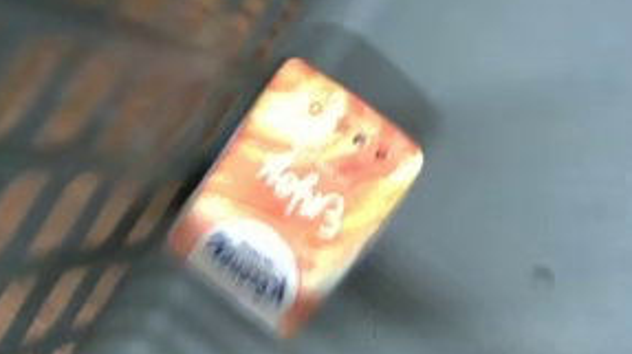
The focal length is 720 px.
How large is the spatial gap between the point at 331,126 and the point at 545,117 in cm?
7.2

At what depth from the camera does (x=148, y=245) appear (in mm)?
256

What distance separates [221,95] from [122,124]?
4.3 centimetres

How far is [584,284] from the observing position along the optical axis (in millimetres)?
235

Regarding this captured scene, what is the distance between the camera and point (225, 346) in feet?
0.88

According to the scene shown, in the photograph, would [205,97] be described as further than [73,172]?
Yes

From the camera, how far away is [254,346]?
0.27 meters

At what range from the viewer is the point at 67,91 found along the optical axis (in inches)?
6.52

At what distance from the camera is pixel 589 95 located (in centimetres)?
23.1

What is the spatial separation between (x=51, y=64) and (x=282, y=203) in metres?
0.09

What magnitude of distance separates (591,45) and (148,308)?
0.602ft

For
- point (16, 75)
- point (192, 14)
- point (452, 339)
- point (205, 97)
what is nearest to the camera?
point (16, 75)

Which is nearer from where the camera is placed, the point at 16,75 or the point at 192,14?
the point at 16,75

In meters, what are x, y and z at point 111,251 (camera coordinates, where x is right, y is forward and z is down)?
(-0.066, 0.236, 0.024)

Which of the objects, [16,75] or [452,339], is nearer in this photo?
[16,75]

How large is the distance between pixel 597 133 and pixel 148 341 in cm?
17.9

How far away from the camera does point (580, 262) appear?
0.23 meters

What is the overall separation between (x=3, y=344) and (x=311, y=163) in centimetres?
10.6

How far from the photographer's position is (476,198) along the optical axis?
242 mm

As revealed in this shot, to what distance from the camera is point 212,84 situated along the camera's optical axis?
0.720ft

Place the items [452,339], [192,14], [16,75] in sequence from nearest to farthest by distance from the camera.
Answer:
[16,75] < [192,14] < [452,339]

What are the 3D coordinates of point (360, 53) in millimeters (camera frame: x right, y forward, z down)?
(16, 249, -43)

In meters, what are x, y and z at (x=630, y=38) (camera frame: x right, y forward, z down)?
(0.103, 0.227, -0.045)
